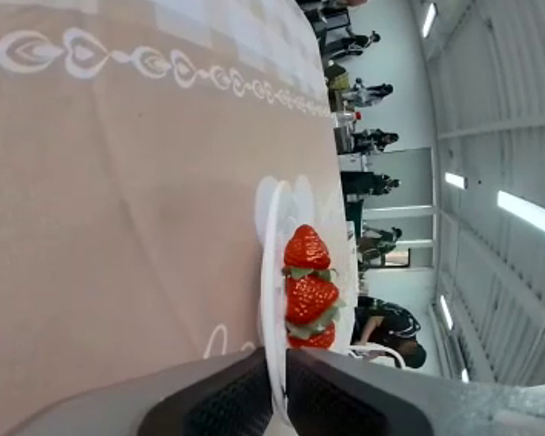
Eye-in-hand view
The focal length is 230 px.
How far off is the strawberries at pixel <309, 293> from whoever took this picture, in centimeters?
13.8 centimeters.

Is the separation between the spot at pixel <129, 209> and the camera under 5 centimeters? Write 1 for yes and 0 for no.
0

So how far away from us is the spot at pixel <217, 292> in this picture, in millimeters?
113 millimeters.

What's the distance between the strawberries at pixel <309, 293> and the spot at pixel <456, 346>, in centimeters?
562.0 centimeters.

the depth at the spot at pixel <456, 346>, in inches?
138.1 inches.

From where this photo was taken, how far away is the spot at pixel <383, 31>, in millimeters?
3929 millimeters.

